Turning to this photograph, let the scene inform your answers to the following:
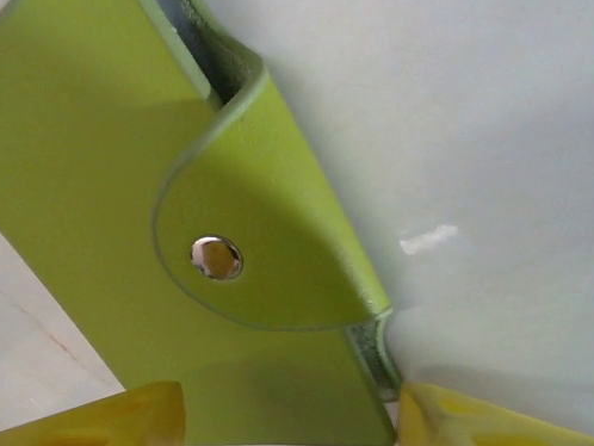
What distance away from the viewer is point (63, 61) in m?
0.08

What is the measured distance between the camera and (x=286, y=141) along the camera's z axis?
74mm

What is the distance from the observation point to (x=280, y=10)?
0.249 ft

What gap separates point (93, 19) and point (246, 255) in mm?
45

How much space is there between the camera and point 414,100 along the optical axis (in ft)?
0.25

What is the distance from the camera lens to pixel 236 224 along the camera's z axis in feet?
0.26

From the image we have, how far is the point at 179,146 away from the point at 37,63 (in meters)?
0.03

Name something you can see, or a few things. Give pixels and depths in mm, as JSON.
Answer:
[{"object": "card holder", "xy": [132, 178], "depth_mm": 87}]

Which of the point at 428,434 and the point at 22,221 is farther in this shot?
the point at 22,221

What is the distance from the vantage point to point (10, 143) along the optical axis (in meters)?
0.09

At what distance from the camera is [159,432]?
3.07 inches

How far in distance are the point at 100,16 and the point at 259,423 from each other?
97mm

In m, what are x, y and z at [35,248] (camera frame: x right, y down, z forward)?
(-0.063, 0.006, 0.111)

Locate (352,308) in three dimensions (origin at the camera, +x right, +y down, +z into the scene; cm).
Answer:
(1.0, 1.5, 8.3)

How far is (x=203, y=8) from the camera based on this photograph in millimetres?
79

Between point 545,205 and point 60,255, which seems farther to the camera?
point 60,255

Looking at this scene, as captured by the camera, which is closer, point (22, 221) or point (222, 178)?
point (222, 178)

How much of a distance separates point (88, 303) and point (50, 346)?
0.07 meters
